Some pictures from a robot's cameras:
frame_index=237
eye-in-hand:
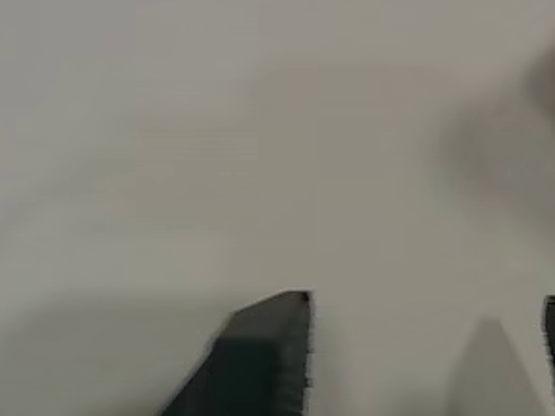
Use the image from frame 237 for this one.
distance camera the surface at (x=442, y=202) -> Looks like 5.4 in.
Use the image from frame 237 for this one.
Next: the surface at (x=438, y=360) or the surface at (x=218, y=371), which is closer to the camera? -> The nearer one is the surface at (x=218, y=371).
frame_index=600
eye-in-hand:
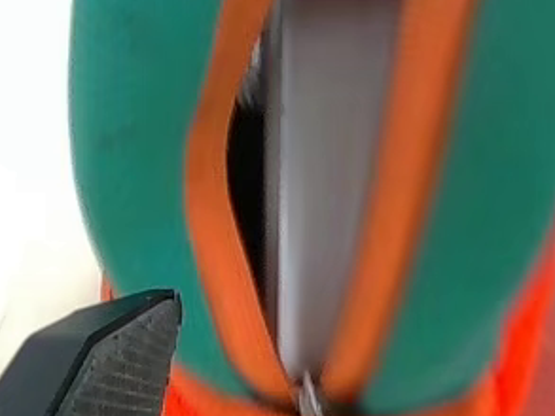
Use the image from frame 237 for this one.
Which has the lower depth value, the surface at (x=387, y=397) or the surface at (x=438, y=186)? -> Closer: the surface at (x=387, y=397)
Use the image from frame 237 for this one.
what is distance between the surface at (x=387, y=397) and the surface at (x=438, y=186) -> About 1.8 in apart.
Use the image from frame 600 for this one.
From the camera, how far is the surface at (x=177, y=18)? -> Roughly 4.0 in from the viewpoint.
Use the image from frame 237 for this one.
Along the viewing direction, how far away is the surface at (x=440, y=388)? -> About 4.5 in.
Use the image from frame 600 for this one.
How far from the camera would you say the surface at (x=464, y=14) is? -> Its depth is about 3.5 in.
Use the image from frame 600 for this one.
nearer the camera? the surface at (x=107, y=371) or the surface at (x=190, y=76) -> The surface at (x=107, y=371) sits closer.
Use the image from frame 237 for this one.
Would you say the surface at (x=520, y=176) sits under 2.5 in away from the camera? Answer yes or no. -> no
